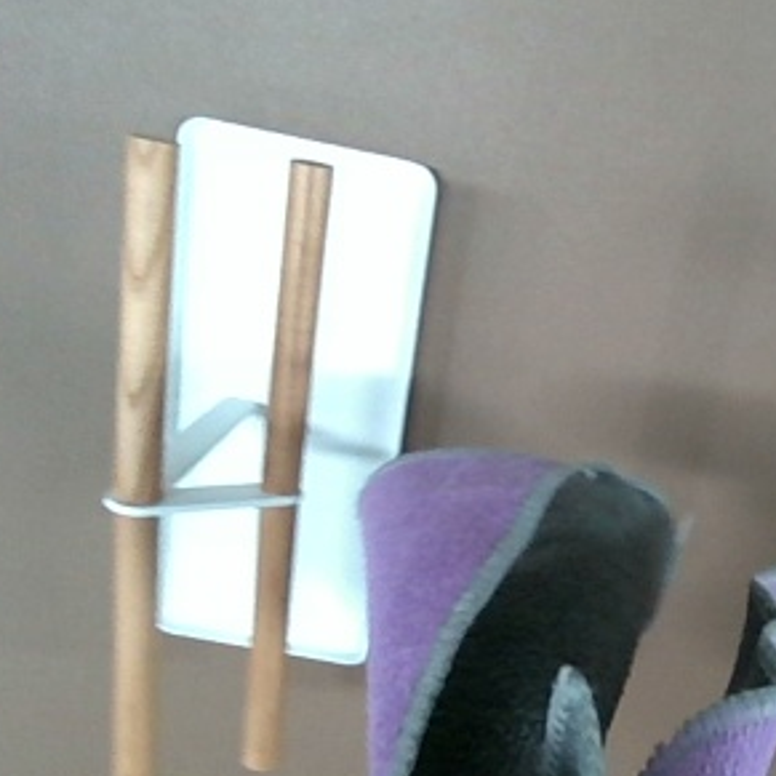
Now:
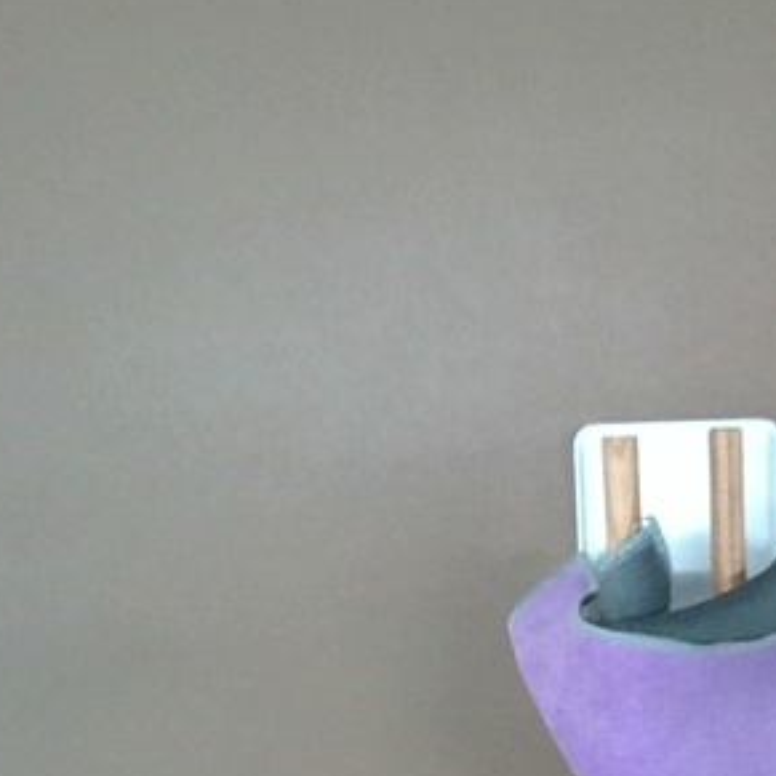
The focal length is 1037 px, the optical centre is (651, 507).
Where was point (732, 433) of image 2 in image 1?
[318, 171]
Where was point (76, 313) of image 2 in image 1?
out of view
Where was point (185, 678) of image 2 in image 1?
out of view
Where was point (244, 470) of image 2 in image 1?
out of view
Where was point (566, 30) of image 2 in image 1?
out of view
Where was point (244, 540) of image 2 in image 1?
out of view
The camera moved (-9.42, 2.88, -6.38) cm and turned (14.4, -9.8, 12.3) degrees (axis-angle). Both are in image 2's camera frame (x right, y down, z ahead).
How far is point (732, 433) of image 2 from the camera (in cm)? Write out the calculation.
Match in image 1: (318, 171)
Lens distortion: small
Without the rotation = (318, 171) rotated by (-14.4, 9.8, -12.3) degrees = (482, 502)
Shift in x = 482 − 732 = -250 px
Pixels from centre = 482 − 651 = -169 px
Depth = (focal length × move right − pixels from centre × move ahead) / shift = (1037 × (-9.42) − (-169) × (-6.38)) / (-250) = (-9768.54 − 1078.22) / (-250) = -10846.76 / (-250) = 43.4 cm
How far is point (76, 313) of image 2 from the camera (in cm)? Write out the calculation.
Match in image 1: out of view, so can't triangulate
Depth by eye ≈ 55.8 cm
